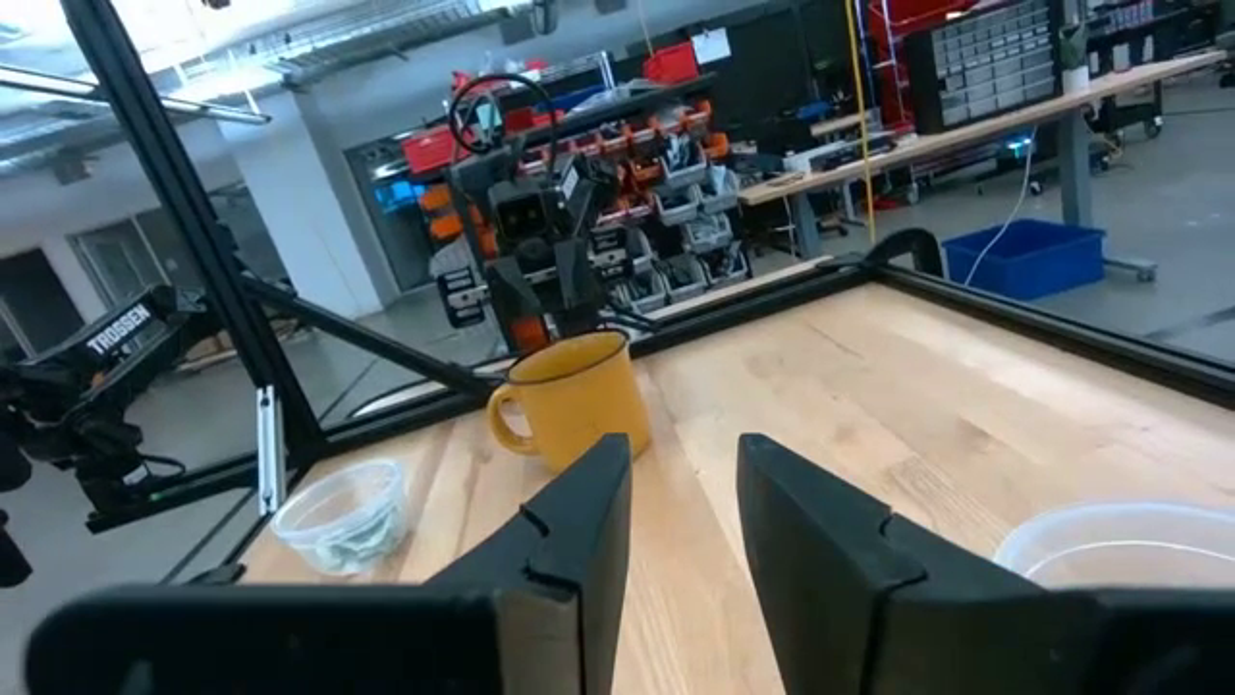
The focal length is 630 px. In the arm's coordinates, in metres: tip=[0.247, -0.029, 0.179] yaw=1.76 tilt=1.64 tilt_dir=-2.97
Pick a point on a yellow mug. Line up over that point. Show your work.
Yellow mug: pixel (572, 387)
Going straight down, the gripper lands: below the image
Offset right in the image ≈ -0.078 m
Offset up in the image ≈ 0.355 m
Image right, in the arm's axes = (cos(yaw), sin(yaw)) = (cos(1.76), sin(1.76)) = (-0.188, 0.982)
Image up, in the arm's axes = (-sin(yaw), cos(yaw)) = (-0.982, -0.188)
Move = offset right × image right + offset up × image up = -0.078 × (-0.188, 0.982) + 0.355 × (-0.982, -0.188) = (-0.334, -0.143) m
Target = tip + move = (0.247, -0.029) + (-0.334, -0.143) = (-0.087, -0.172) m
Distance to move = √((-0.334)² + (-0.143)²) = 0.363 m
Lined up before the move (within 0.02 m)? 0.363 ≥ 0.02, so no
